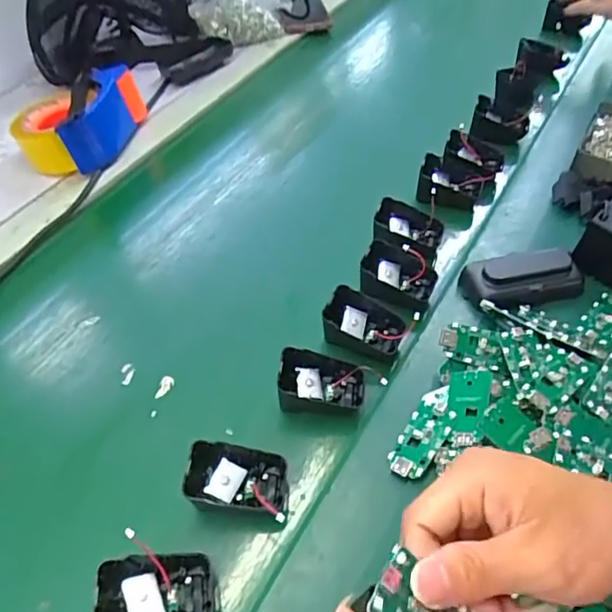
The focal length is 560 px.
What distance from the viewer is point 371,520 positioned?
15.25 inches

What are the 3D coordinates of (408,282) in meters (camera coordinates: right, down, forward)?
(0.095, -0.021, 0.518)

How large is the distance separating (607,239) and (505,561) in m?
0.37

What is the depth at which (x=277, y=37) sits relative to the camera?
89.0cm

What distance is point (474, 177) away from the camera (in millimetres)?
605

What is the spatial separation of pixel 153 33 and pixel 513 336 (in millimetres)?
765

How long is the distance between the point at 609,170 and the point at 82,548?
0.60m

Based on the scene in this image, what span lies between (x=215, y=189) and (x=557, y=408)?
425 mm

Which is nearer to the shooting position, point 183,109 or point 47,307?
point 47,307

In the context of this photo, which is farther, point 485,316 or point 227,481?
point 485,316

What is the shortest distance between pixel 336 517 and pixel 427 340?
0.553 ft

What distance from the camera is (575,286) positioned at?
504 mm

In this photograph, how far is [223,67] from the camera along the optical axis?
85.5 cm

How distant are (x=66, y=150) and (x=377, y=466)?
1.624 feet

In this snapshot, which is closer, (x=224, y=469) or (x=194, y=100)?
(x=224, y=469)

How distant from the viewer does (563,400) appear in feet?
1.35

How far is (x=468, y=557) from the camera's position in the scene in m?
0.23

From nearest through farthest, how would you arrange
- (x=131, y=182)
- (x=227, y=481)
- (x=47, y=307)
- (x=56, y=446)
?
(x=227, y=481)
(x=56, y=446)
(x=47, y=307)
(x=131, y=182)

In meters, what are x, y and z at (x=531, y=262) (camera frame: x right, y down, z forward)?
(0.206, -0.039, 0.509)

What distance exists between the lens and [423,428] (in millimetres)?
416

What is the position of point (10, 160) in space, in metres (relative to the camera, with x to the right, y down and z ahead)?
(-0.364, -0.179, 0.718)

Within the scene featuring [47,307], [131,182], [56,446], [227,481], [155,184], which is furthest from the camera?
[155,184]

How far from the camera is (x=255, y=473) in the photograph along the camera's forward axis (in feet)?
1.32
